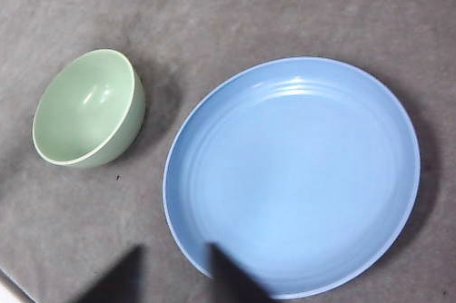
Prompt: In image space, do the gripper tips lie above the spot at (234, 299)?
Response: yes

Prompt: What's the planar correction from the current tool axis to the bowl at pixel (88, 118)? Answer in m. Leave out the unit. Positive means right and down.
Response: -0.102, 0.061

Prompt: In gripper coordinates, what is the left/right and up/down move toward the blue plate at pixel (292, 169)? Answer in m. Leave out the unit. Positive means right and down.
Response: 0.096, 0.057

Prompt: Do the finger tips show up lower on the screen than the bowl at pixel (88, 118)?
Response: yes

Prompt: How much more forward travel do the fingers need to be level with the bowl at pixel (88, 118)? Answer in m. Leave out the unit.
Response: 0.371

